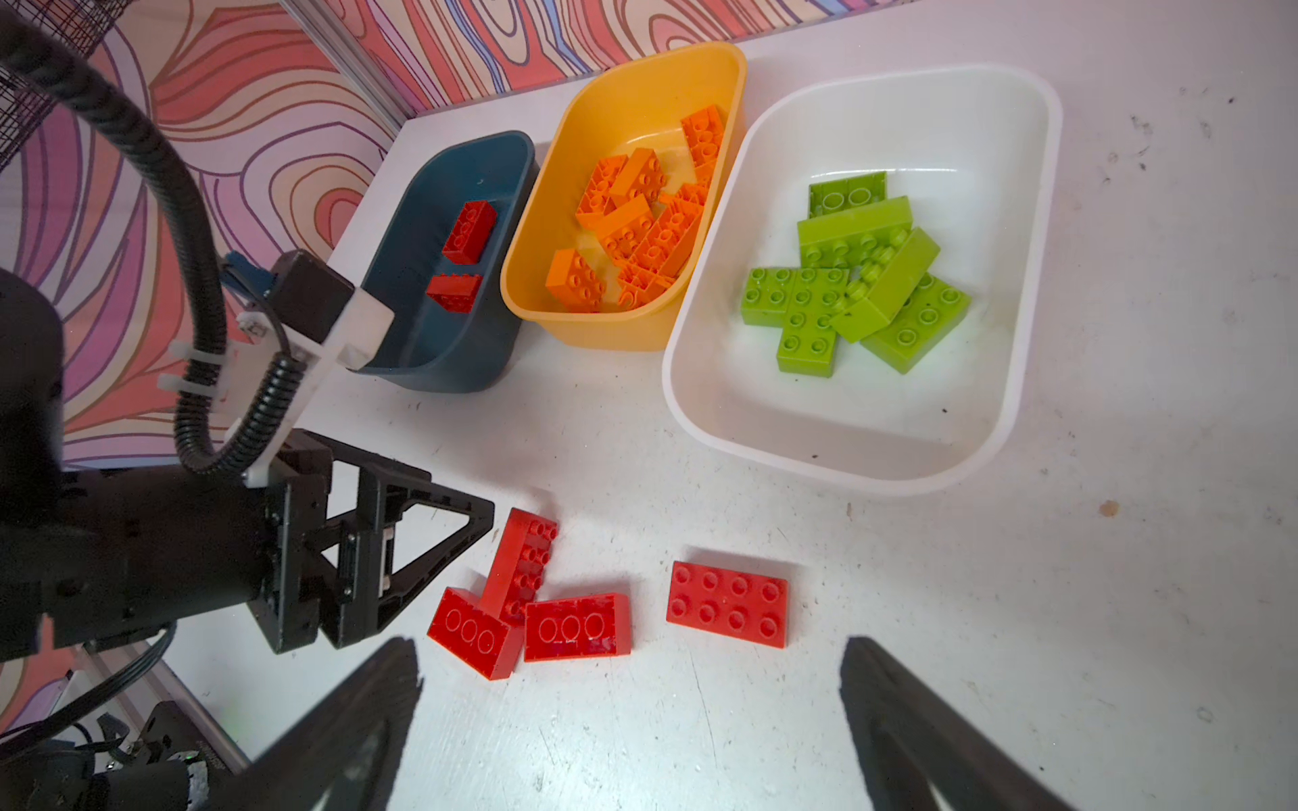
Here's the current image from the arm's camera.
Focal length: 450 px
If a person has spotted the studs-up brick at (466, 629), is looking leftward in the picture the right advice for finding the red lego at (732, 603)?

no

With pixel x increasing to the right, is the image centre's x minus the white container at (872, 429)'s x-coordinate positive or negative?

negative

Reading the image from left to right, which do you come to first, the studs-up brick at (466, 629) or the red lego at (732, 603)?

the studs-up brick

